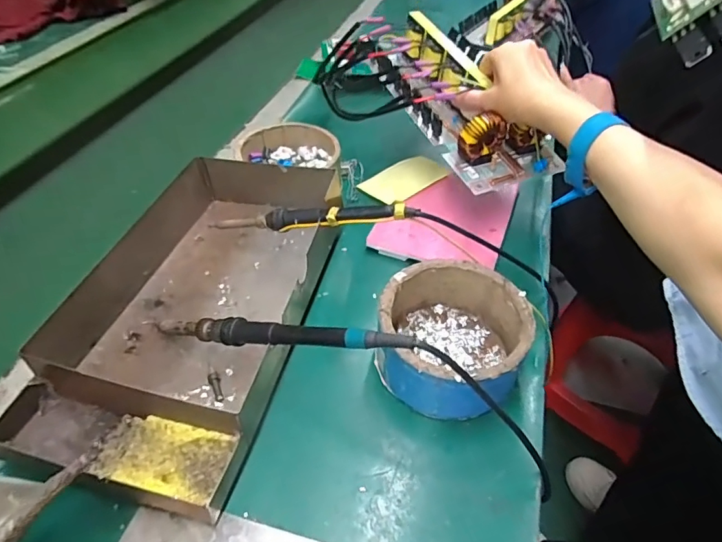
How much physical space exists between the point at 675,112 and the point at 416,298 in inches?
14.67

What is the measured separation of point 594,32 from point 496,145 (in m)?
1.228

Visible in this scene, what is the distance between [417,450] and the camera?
367 millimetres

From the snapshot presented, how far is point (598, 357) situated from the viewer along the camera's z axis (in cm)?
138.3

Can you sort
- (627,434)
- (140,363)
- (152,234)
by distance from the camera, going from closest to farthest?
(140,363) < (152,234) < (627,434)

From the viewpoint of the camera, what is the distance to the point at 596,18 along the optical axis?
4.660 ft

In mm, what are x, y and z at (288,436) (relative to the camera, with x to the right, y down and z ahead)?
(-56, 128, 373)

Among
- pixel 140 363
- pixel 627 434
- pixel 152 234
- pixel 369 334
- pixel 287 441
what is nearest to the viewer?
pixel 369 334

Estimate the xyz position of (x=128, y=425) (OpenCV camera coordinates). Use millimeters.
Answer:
(-169, 113, 357)

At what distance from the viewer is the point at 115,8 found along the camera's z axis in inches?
39.63

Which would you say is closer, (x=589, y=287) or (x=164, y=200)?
(x=164, y=200)

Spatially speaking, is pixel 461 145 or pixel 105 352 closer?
pixel 105 352

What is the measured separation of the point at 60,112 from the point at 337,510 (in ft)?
2.645

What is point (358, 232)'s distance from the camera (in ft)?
1.774

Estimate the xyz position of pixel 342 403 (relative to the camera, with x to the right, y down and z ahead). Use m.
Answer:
(-0.014, 0.108, 0.390)

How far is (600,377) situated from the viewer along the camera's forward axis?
139.3 cm

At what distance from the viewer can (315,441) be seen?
370mm

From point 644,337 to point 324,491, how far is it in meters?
0.755

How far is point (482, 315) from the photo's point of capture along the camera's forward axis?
1.464ft

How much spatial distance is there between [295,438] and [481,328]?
194 mm

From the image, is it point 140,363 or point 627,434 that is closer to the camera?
point 140,363

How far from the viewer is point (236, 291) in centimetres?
46.4

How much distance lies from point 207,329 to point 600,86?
0.743 meters
